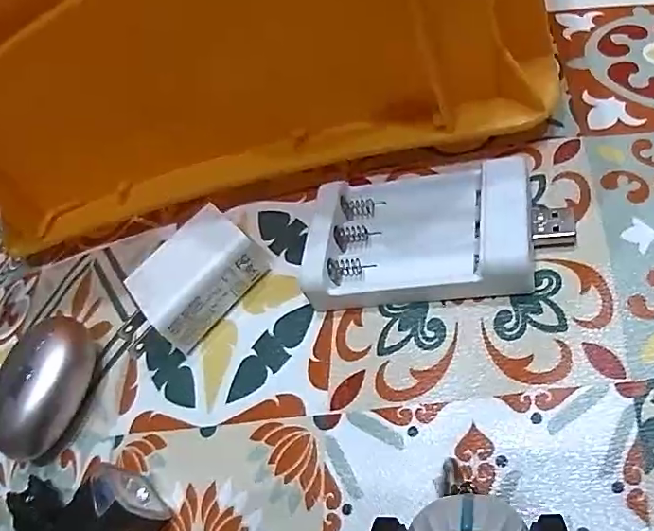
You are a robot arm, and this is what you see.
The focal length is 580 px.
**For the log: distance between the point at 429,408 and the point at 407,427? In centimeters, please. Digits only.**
0.8

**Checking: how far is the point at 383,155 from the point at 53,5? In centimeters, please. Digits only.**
14.3

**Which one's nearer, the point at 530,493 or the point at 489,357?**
point at 530,493

